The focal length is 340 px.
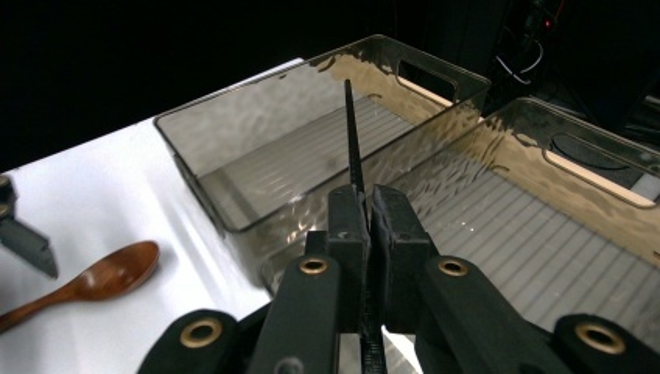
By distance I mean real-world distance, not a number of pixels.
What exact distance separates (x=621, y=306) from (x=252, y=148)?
0.335 m

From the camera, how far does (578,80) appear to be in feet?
4.376

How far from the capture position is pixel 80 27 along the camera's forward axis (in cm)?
57.9

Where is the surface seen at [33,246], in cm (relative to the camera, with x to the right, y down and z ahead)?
(-17.5, 3.5, 19.8)

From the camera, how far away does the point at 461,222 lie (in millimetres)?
287

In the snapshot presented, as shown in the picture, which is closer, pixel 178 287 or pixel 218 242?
pixel 178 287

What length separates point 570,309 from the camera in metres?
0.229

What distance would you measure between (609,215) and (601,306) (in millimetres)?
77

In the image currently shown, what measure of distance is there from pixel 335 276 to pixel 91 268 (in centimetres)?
27.1

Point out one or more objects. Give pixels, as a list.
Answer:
- chopstick [352,144]

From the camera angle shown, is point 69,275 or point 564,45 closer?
point 69,275

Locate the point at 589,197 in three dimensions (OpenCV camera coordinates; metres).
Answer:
(0.211, 0.008, 0.272)

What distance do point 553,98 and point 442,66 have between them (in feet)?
4.791

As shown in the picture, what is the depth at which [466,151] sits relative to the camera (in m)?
0.270

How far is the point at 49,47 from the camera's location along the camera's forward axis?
56.2 centimetres

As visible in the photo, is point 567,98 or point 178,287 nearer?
point 178,287

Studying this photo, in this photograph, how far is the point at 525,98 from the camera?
11.06 inches

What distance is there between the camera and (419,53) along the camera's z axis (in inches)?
13.75
